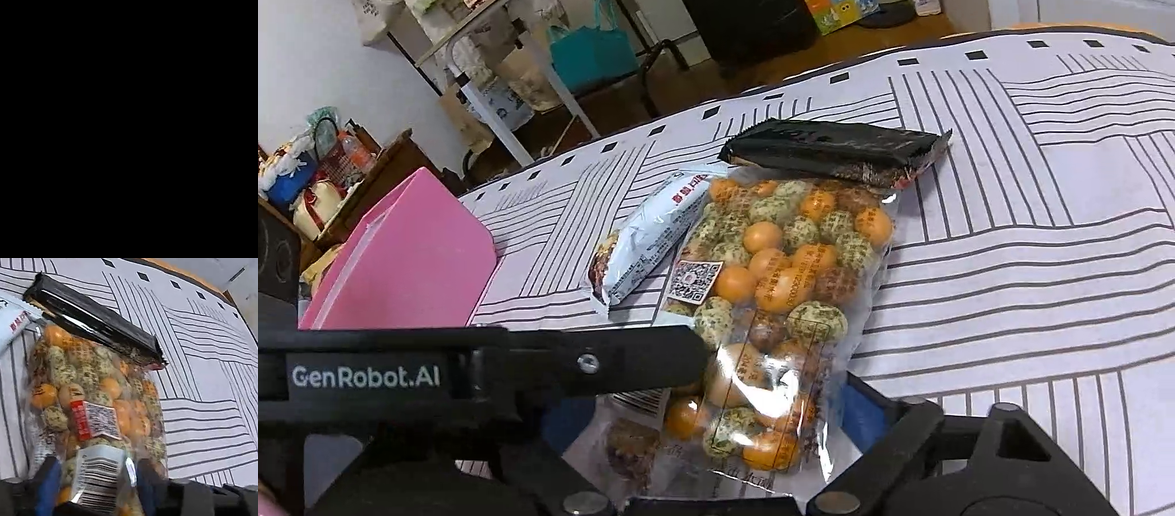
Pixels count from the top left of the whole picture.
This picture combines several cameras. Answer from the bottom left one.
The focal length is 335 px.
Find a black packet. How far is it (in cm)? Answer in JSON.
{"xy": [92, 320], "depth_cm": 24.6}
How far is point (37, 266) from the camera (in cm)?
29.0
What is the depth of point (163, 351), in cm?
32.0
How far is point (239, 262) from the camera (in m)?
1.516
